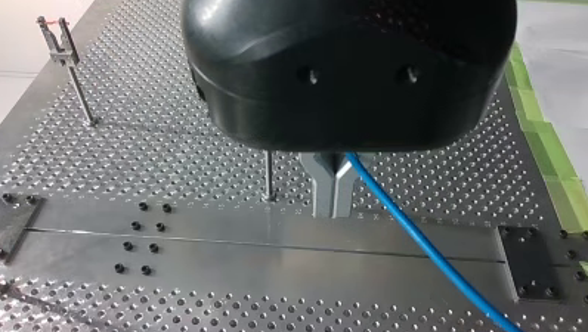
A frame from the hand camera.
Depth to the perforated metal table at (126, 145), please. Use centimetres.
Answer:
It's about 65.6 cm away.
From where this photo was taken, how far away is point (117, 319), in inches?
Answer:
18.4 in from the camera.
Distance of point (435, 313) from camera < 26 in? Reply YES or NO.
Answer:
YES
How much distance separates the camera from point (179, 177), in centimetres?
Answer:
Its depth is about 61.3 cm.
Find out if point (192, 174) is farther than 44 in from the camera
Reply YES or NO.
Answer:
NO
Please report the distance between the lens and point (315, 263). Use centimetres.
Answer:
Looks like 52.2 cm.
